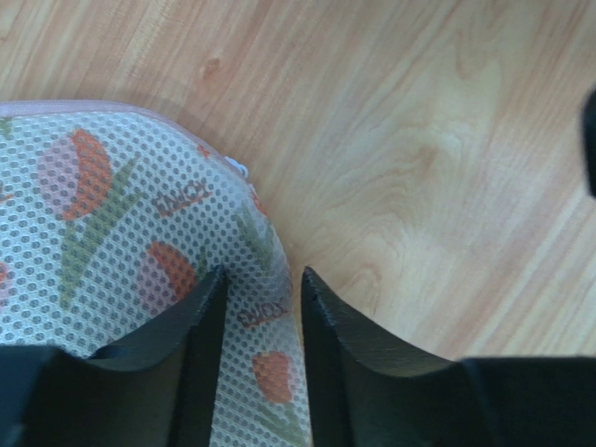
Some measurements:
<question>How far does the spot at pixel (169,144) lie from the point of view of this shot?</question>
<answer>approx. 13.6 centimeters</answer>
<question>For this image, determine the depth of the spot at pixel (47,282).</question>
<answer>approx. 11.2 centimeters</answer>
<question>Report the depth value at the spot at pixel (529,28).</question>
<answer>approx. 14.9 centimeters</answer>
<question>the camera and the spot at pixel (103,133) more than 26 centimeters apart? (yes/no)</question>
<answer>no</answer>
